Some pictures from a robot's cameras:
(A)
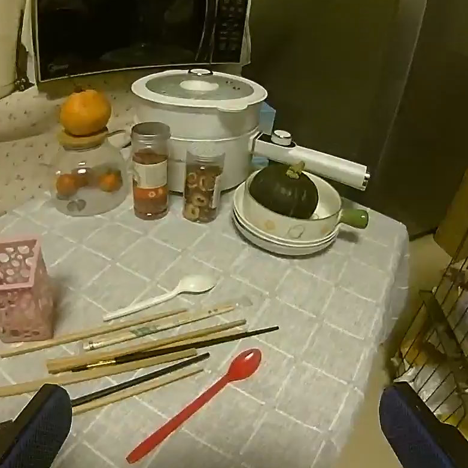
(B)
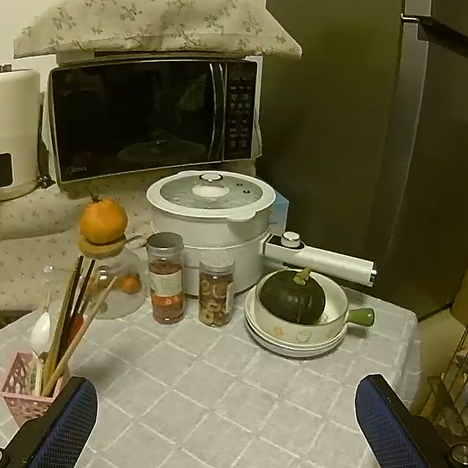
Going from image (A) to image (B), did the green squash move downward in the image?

yes

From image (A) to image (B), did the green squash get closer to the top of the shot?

no

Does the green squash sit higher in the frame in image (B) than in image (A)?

no

